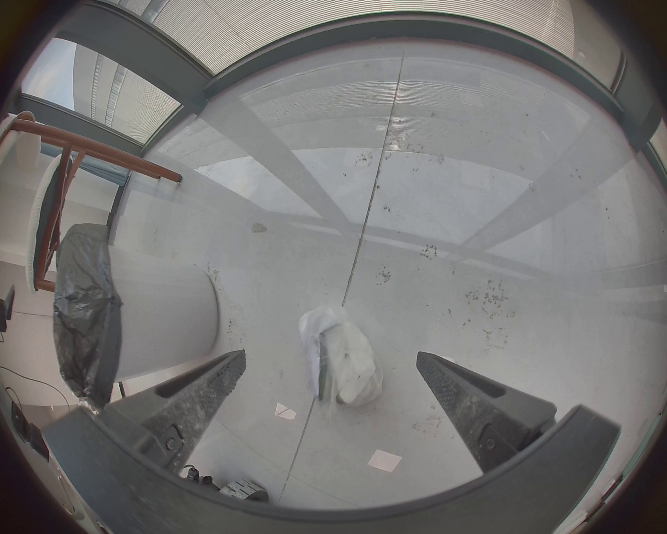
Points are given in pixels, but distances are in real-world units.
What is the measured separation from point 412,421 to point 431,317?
0.407 ft

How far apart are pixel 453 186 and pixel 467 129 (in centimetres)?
9.6

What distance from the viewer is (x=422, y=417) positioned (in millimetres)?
152

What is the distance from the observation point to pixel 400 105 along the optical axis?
19.9 cm

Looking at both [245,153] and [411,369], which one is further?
[245,153]

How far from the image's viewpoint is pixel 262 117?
30.6cm

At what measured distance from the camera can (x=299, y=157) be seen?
0.819 ft

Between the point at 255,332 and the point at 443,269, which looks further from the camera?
the point at 255,332

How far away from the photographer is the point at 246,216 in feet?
0.90

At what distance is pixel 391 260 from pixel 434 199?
0.08 metres

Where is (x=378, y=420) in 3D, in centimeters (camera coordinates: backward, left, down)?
(-16.8, -5.4, 17.9)

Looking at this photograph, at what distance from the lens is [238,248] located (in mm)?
272

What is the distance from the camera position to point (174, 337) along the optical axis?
19.2 centimetres

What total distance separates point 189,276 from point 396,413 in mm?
349

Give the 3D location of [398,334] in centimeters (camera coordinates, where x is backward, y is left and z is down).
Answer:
(-17.6, -6.9, 7.0)

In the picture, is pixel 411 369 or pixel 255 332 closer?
pixel 411 369

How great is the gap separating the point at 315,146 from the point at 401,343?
0.29 meters

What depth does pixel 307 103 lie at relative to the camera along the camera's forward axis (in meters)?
0.26

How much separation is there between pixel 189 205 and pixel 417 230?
0.49 m

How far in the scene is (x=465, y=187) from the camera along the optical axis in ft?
0.54

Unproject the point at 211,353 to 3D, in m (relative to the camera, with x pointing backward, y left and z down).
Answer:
(-0.275, 0.226, 0.160)
